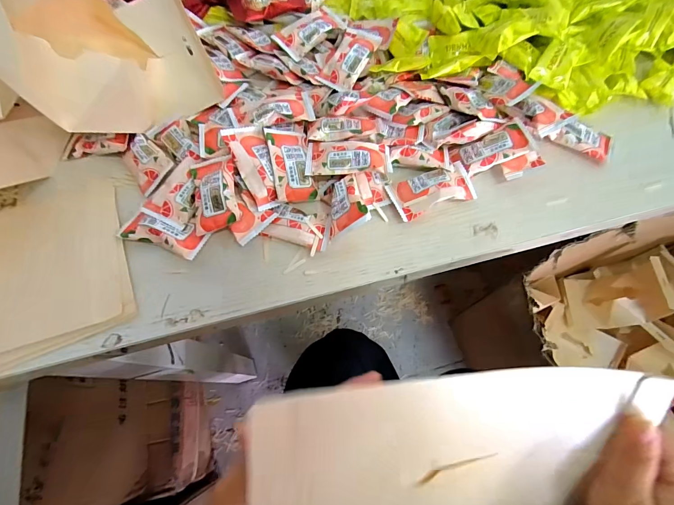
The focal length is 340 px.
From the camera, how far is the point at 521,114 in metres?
0.319

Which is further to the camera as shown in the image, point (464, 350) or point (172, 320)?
point (464, 350)

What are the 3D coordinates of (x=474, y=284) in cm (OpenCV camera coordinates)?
(41.1, 9.5, 102.7)

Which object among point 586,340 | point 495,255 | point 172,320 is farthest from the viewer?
point 586,340

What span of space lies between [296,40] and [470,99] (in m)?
0.185

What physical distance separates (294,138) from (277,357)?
758mm

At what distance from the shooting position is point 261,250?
0.966ft

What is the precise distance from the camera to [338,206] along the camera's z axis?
282mm

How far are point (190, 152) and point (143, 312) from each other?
0.145 metres

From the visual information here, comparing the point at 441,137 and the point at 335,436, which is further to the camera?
the point at 441,137

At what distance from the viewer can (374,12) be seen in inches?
14.97

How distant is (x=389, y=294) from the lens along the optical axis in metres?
1.017

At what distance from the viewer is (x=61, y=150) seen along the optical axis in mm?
335

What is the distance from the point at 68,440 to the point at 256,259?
417mm

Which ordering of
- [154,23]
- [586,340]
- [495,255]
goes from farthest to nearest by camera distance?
1. [586,340]
2. [154,23]
3. [495,255]

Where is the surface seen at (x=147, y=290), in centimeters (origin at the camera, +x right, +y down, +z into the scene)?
(-15.3, 3.0, 27.7)

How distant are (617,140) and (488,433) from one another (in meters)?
0.312

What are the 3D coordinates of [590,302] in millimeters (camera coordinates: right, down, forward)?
(597, 118, 810)

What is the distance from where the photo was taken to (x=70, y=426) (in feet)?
1.517

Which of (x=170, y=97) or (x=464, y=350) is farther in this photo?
(x=464, y=350)

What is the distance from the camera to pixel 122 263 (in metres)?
0.281

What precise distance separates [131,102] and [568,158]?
15.80 inches

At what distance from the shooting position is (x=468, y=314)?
0.862 meters
